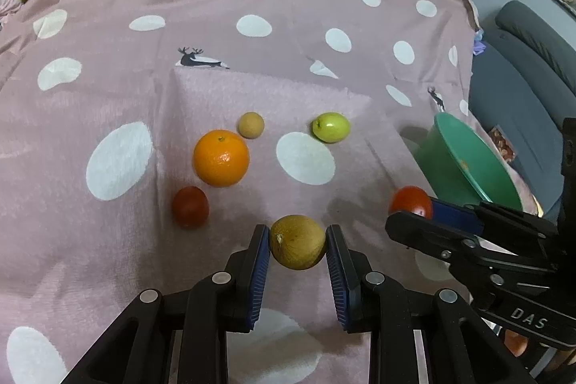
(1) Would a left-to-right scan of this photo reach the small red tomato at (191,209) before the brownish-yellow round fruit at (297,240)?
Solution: yes
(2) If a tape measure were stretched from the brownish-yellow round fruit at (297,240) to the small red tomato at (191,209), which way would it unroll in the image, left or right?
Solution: left
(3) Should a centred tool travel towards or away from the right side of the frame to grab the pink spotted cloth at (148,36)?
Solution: away from
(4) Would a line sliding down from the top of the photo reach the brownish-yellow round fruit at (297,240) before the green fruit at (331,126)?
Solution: no
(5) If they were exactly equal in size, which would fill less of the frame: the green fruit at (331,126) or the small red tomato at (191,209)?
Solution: the green fruit
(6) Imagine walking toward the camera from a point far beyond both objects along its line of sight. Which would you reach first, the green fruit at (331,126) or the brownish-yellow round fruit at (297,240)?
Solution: the green fruit
